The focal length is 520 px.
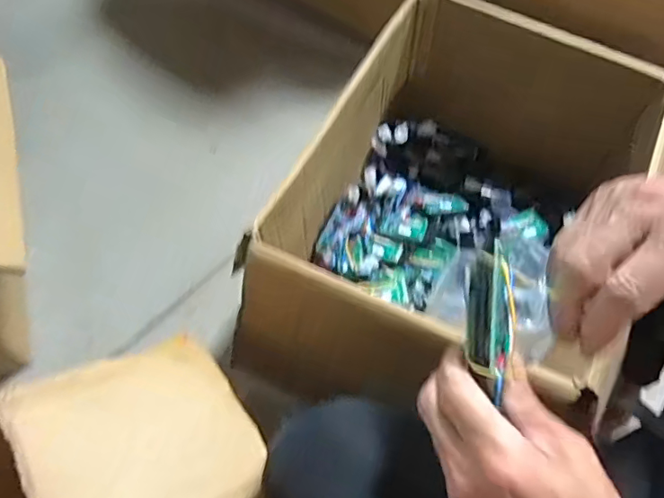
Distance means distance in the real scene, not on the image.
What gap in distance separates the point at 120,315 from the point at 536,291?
0.81m

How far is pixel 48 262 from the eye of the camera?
41.48 inches

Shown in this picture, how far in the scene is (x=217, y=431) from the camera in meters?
0.54

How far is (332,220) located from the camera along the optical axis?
2.873 feet

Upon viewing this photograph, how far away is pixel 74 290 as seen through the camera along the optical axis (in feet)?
3.47

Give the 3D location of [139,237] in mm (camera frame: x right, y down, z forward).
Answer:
(-423, -25, 1182)

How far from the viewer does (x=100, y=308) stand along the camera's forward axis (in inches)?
42.20

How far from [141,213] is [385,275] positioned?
0.63 metres

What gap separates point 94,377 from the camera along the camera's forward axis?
0.54 m

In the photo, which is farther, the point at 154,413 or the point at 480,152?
the point at 480,152

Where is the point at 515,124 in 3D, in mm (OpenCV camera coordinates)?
(359, -243, 982)

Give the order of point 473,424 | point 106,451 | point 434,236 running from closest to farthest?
point 473,424, point 106,451, point 434,236

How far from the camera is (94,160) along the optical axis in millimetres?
1154

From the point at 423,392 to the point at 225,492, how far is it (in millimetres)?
308

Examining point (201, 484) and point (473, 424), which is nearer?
point (473, 424)

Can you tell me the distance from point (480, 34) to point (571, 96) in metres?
0.21

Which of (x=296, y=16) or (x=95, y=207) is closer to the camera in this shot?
(x=95, y=207)

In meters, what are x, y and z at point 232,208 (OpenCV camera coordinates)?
(-0.239, -0.097, 1.275)

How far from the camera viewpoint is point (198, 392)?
56.2cm

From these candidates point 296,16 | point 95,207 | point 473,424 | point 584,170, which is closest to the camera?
point 473,424

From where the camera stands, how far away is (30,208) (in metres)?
1.07

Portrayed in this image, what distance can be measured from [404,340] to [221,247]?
2.526 ft

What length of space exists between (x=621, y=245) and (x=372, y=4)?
1.18 meters
